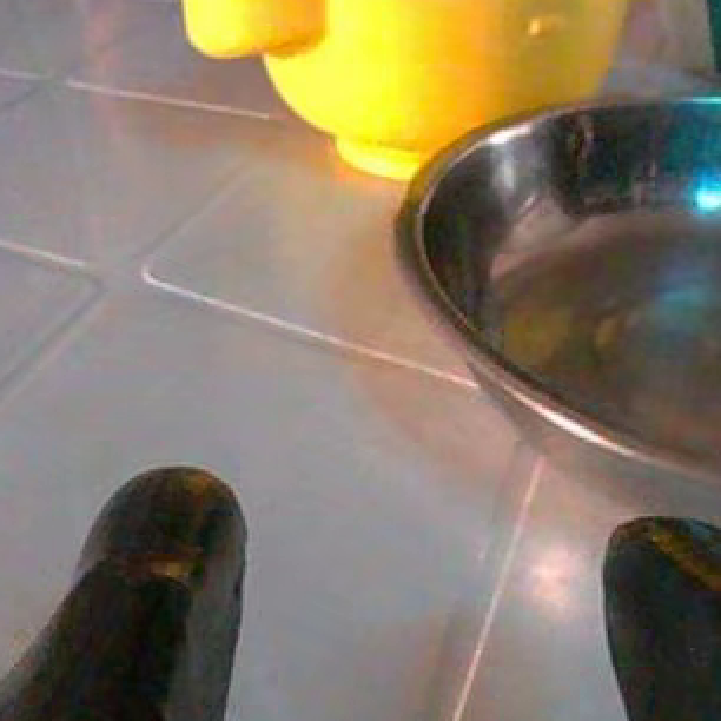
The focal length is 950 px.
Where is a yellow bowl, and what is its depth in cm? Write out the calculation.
Pixel: (404, 29)
Edges: (194, 45), (613, 45)
Apparent size = 613 - 194 = 419 px
True size ≈ 10.5 cm
Depth = focal length * true size / apparent size = 950 * 10.5 / 419 = 23.8 cm
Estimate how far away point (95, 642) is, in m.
0.07
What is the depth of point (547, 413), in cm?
15.3
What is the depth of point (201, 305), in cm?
22.0
